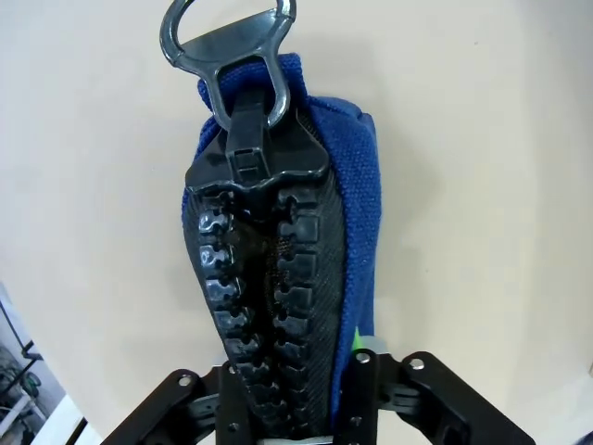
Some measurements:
- the pouch at pixel (x=357, y=213) camera depth: 3.0 inches.
- closest to lens, pixel (x=130, y=360) or pixel (x=559, y=57): Pixel (x=559, y=57).
- camera depth of pixel (x=366, y=422): 3.1 inches.
- measured distance the pouch at pixel (x=357, y=213) to pixel (x=366, y=422): 2.2 inches.
- distance from camera to pixel (x=349, y=15): 5.3 inches.
- less depth (pixel (x=39, y=380) vs pixel (x=66, y=349)): Pixel (x=66, y=349).
